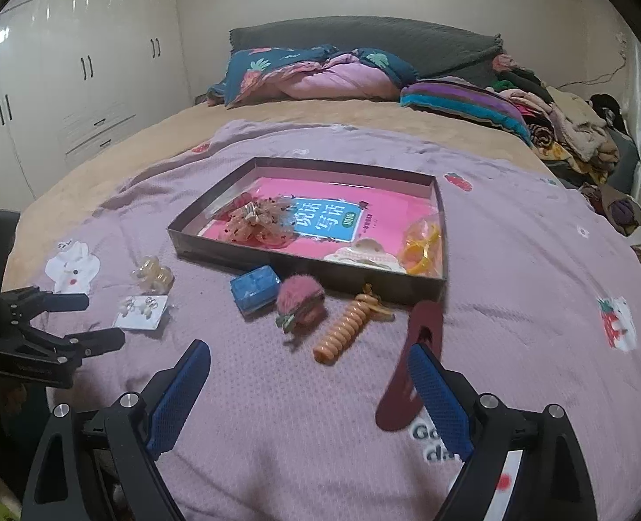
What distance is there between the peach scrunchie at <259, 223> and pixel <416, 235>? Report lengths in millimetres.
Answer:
Close to 176 millimetres.
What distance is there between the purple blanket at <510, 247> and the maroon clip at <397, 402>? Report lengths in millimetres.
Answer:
Close to 260 millimetres.
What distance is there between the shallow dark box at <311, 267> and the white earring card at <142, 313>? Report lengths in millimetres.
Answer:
Close to 180 millimetres.
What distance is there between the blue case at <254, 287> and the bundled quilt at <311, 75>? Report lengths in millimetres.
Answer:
Close to 1290 millimetres.
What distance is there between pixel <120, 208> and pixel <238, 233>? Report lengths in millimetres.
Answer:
Close to 326 millimetres.
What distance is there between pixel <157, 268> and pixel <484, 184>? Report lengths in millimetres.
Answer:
Close to 543 millimetres.
